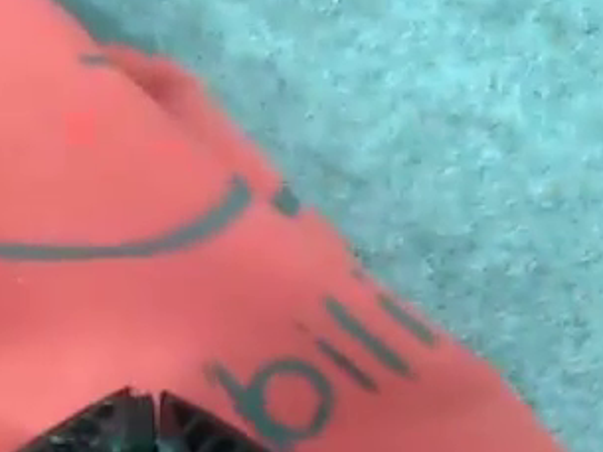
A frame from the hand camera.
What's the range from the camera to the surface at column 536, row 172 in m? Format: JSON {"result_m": 0.144}
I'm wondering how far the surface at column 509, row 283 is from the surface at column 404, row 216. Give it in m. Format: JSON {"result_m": 0.021}
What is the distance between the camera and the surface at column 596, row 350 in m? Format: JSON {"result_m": 0.155}
